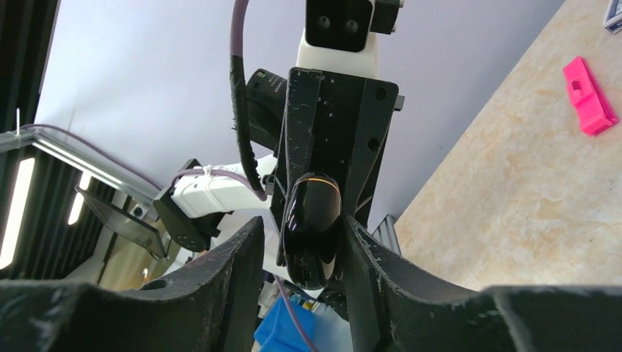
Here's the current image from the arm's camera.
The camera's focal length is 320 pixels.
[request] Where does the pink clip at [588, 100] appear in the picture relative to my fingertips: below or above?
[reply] Above.
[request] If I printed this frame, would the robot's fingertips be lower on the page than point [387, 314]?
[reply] No.
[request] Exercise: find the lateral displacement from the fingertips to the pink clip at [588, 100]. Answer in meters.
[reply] Right by 0.345 m.
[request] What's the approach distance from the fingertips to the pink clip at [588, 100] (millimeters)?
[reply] Roughly 239 mm.
